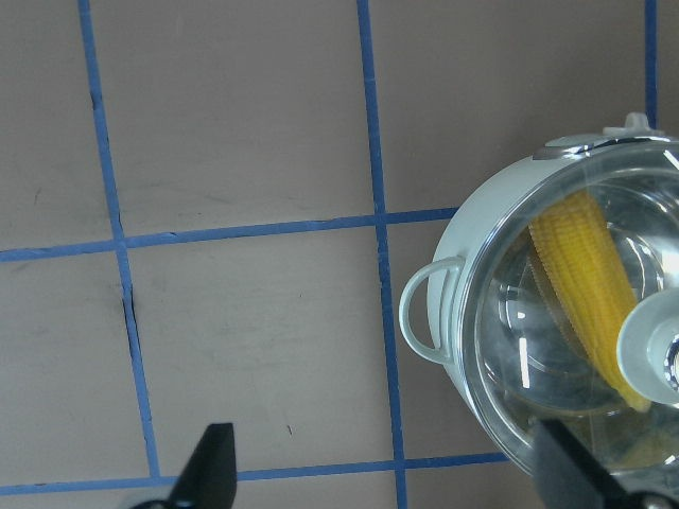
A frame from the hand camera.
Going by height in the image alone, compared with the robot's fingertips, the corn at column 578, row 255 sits higher.
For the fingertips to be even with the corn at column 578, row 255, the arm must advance 0.195 meters.
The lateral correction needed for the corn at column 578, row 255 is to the right.
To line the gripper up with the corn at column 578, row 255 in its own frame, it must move 0.038 meters up.
